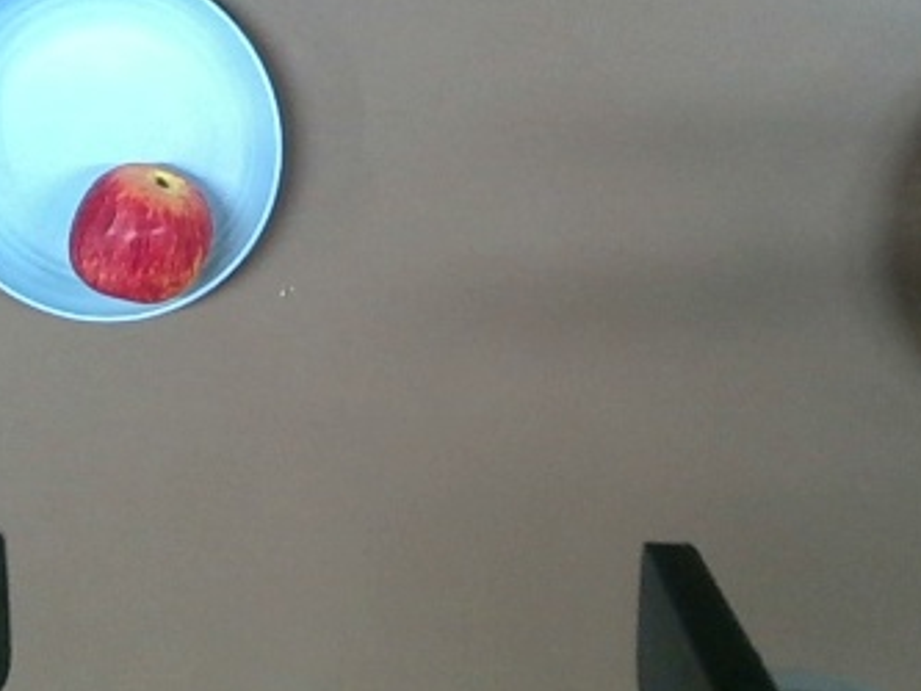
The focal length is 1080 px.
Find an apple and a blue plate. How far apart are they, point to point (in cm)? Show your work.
Apple: pixel (142, 228), depth ≈ 54.8 cm
Blue plate: pixel (87, 64), depth ≈ 59.0 cm
Gap in the image plane ≈ 9.8 cm
Depth gap = 59.0 − 54.8 = 4.2 cm
Total distance = √(gap in the image plane² + depth gap²) = √(9.8² + 4.2²) = 10.7 cm
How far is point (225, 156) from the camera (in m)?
0.597
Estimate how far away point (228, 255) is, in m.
0.592
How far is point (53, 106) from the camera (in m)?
0.594
